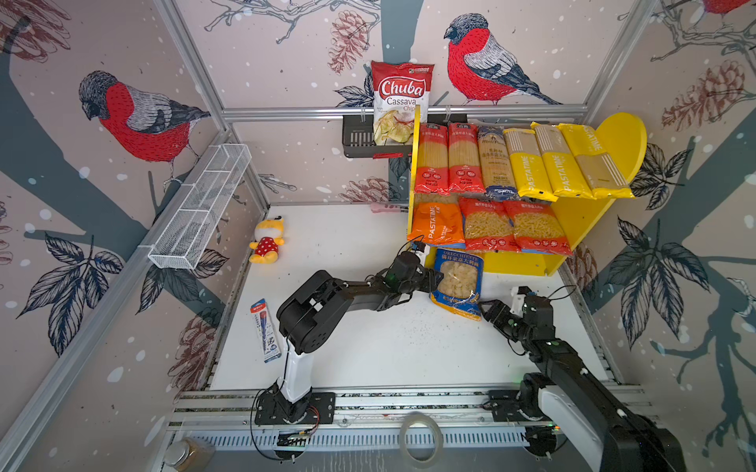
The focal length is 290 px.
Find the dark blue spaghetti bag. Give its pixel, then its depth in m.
(499, 176), 0.690 m
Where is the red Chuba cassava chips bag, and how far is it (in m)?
(392, 123), 0.887 m
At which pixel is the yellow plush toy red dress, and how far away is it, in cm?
(268, 233), 106.2 cm
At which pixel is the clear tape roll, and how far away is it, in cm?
(414, 417), 73.0 cm
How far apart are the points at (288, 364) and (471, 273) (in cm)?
63.2
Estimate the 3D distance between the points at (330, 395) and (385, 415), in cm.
15.3
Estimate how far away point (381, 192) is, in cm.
125.1
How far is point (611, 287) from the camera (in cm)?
87.0
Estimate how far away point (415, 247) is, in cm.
84.0
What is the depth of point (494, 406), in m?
0.741
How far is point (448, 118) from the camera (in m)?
0.936
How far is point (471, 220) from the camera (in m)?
0.932
